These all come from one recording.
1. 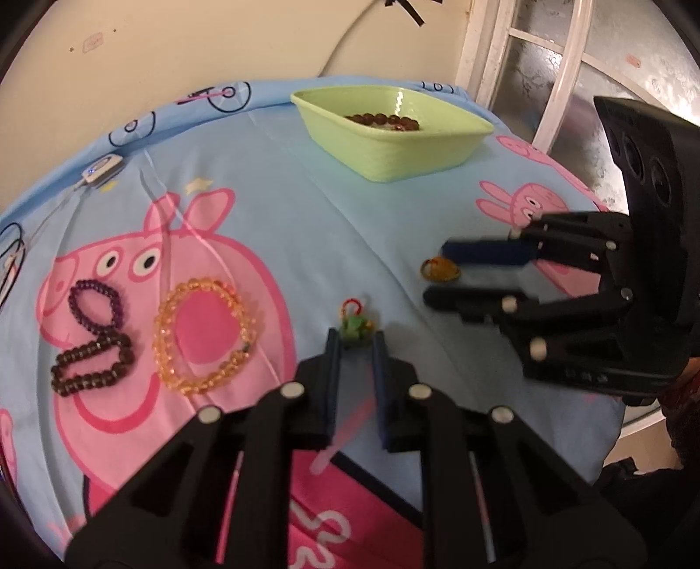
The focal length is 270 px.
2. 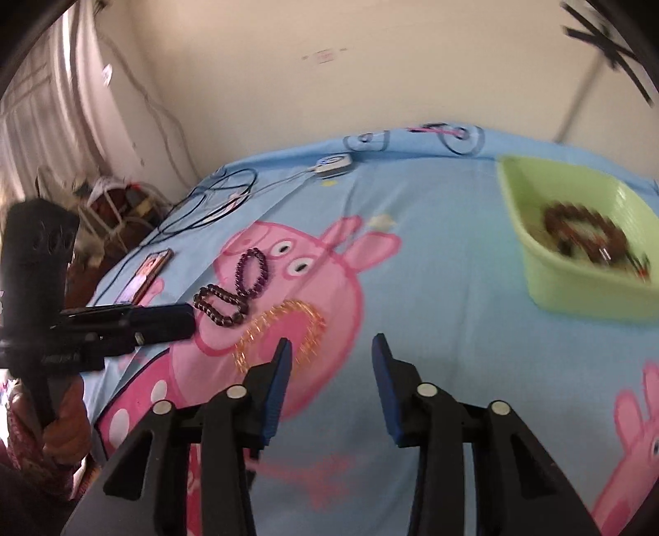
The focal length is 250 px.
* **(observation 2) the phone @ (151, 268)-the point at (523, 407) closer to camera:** The point at (523, 407)
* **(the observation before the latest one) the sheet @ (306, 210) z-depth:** 7.3 in
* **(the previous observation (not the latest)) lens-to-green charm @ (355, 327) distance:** 4.9 in
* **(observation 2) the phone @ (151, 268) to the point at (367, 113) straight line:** 17.2 in
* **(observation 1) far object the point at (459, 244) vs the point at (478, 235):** The point at (478, 235)
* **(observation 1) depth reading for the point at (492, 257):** 5.8 in
